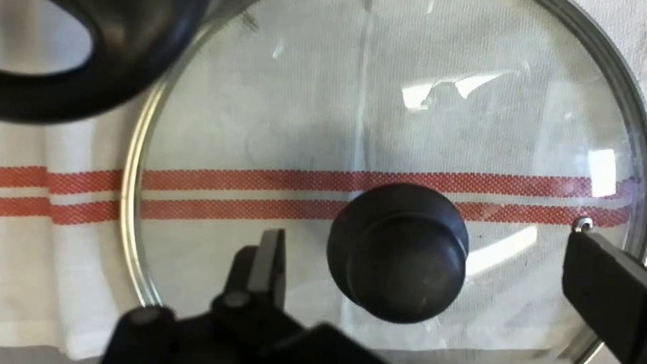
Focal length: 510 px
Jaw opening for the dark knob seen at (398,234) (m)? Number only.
0.052
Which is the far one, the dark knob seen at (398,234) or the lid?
lid
